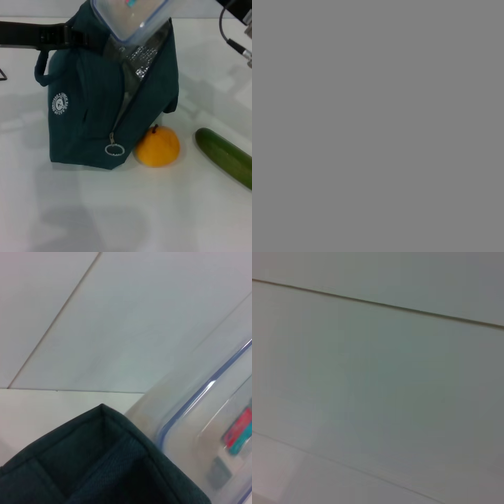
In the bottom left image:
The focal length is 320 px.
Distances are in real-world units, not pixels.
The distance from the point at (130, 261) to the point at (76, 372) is 207 mm.
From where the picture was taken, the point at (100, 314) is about 438 mm away.
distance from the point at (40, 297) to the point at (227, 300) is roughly 367 mm
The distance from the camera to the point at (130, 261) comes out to 389 mm.
